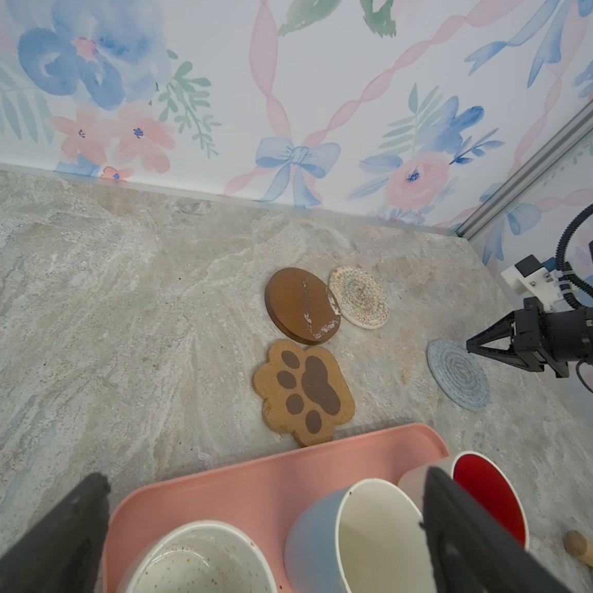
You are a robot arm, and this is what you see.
right or left: the brown round coaster at pixel <303, 310> position relative to gripper in the photo? Right
Along the horizontal axis, does the paw-print coaster at pixel <300, 383> sit right of the gripper? Return a boolean. True
